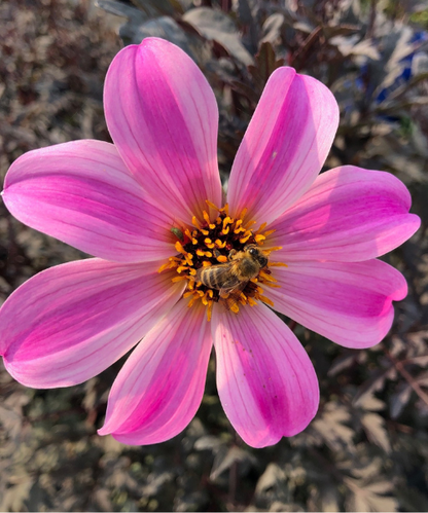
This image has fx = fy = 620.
the flower disc florets grip opening	1 in
the bee wing at (218, 277) depth value	5 in
